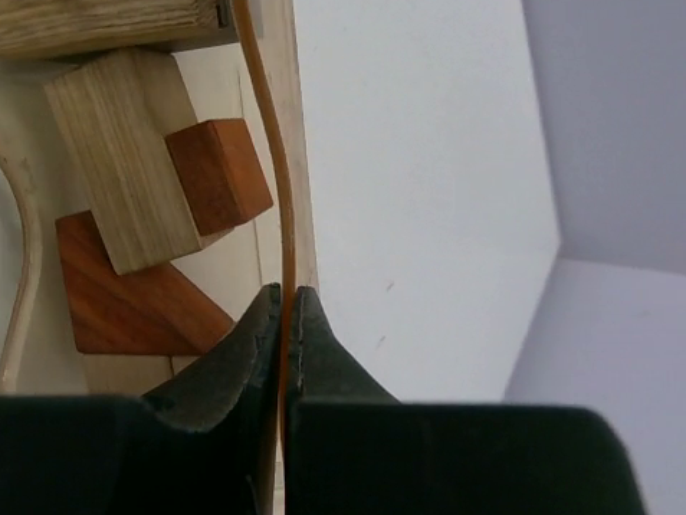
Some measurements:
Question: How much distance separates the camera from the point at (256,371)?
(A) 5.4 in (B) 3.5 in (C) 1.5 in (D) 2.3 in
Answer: (B)

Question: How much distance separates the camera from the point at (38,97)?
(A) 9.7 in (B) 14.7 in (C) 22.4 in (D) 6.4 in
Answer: (D)

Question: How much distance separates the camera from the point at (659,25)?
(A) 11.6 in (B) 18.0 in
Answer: (B)

